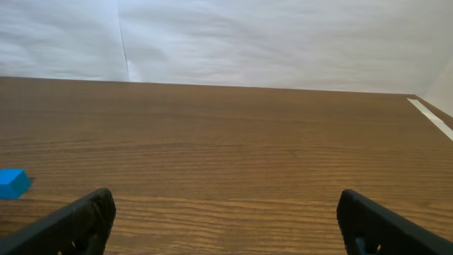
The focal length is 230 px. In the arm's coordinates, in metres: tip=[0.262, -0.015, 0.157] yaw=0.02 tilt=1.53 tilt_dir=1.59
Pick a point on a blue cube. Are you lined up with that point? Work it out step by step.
Blue cube: at (13, 182)
Spot straight below the gripper: below the image
Offset right in the image ≈ -0.261 m
Offset up in the image ≈ 0.138 m
Image right, in the arm's axes = (cos(yaw), sin(yaw)) = (cos(0.02), sin(0.02)) = (1.000, 0.020)
Image up, in the arm's axes = (-sin(yaw), cos(yaw)) = (-0.020, 1.000)
Move = offset right * image right + offset up * image up = -0.261 * (1.000, 0.020) + 0.138 * (-0.020, 1.000) = (-0.264, 0.133) m
Target = tip + move = (0.262, -0.015) + (-0.264, 0.133) = (-0.002, 0.118) m
Distance to move = sqrt((-0.264)^2 + 0.133^2) = 0.296 m
Lined up (within 0.02 m)? 0.296 >= 0.02, so no
